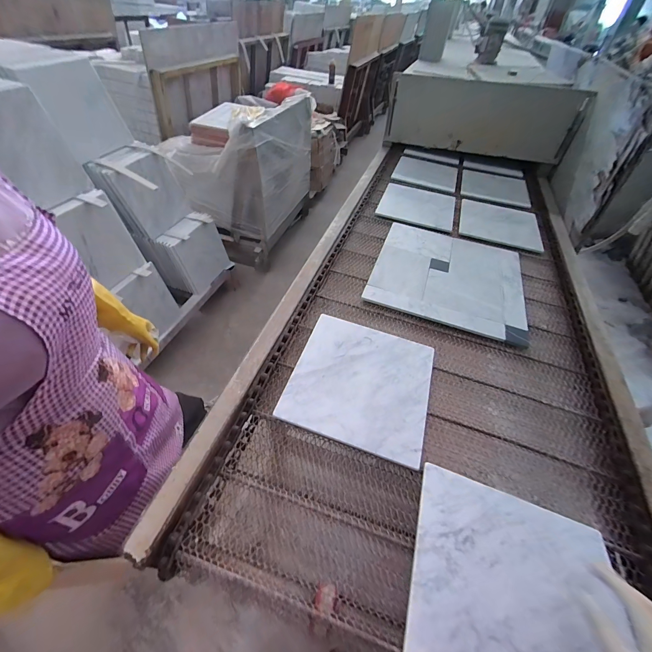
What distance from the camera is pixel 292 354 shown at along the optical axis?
71.9 cm

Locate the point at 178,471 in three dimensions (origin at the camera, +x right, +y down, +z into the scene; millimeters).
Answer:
(-263, 260, 534)

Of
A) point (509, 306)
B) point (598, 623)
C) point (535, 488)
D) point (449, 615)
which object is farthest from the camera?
point (509, 306)

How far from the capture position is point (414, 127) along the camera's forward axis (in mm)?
1542

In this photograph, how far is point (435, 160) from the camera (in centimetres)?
163.3

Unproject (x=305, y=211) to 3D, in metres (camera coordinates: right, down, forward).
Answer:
(-0.163, -0.910, 2.375)

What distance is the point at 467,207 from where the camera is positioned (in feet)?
3.994

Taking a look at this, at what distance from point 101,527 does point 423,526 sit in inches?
22.88

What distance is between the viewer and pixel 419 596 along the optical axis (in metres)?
0.424

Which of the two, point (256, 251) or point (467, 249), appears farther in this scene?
point (256, 251)

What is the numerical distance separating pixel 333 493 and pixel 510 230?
1099mm

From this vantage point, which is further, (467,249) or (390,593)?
(467,249)

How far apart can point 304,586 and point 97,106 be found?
1774mm

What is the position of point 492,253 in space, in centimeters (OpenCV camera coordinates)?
(59.6, -25.9, 107.0)

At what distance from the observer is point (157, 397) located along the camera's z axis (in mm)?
691

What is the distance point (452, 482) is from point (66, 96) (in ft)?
5.945

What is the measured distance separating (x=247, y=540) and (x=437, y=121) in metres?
1.855

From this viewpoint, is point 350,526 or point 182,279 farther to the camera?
point 182,279

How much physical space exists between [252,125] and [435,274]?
3.659 feet

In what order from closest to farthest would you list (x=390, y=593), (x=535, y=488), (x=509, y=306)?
(x=390, y=593)
(x=535, y=488)
(x=509, y=306)

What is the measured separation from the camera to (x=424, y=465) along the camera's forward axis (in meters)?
0.569

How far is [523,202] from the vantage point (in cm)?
138.8

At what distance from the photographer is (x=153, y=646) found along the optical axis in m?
0.879
